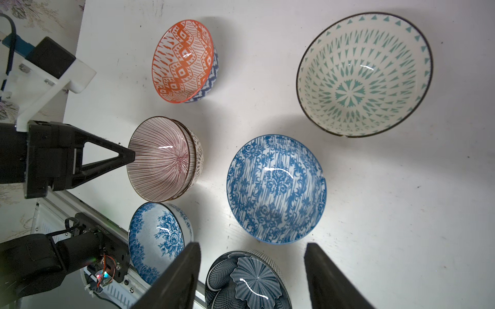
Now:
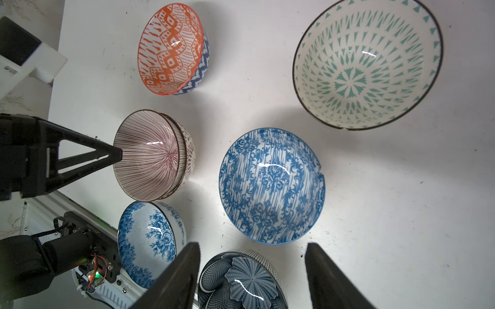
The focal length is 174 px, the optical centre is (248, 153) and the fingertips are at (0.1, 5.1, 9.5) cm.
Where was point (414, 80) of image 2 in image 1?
[408, 92]
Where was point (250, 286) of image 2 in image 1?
[254, 286]
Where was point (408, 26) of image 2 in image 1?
[402, 44]
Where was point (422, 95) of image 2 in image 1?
[415, 106]
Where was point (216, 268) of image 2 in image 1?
[222, 267]
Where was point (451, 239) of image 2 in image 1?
[448, 242]
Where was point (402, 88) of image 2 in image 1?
[397, 99]
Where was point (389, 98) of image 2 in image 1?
[385, 108]
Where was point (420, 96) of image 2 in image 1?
[413, 107]
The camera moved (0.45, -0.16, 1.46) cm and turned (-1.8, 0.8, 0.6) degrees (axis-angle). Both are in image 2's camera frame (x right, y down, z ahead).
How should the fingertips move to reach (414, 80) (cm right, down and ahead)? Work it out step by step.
Same point in image 1: (408, 92)
Lens distortion: small
With the camera's turn undone = (408, 92) rotated by (1.8, -0.8, -0.6) degrees = (405, 85)
Parallax in x = 405 - 414 = -9 px, too small to triangulate
Estimated depth ~ 15.3 cm
Right of the camera ~ 14.7 cm
Down from the camera ~ -6.1 cm
Offset = (right, down, depth) - fingertips = (14.7, -6.1, 15.3) - (0.1, 5.1, 9.5) = (14.6, -11.2, 5.8) cm
Between the fingers? no
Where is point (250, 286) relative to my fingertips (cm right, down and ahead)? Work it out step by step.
Same point in image 1: (254, 286)
Lens distortion: small
With the camera's turn undone = (254, 286) rotated by (1.8, -0.8, -0.6) degrees = (253, 277)
Parallax in y = 277 - 286 = -9 px, too small to triangulate
Estimated depth ~ 23.7 cm
Right of the camera ~ 0.2 cm
Down from the camera ~ 17.0 cm
Offset = (right, down, depth) - fingertips = (0.2, 17.0, 23.7) - (0.1, 5.1, 9.5) = (0.1, 11.9, 14.2) cm
Between the fingers? no
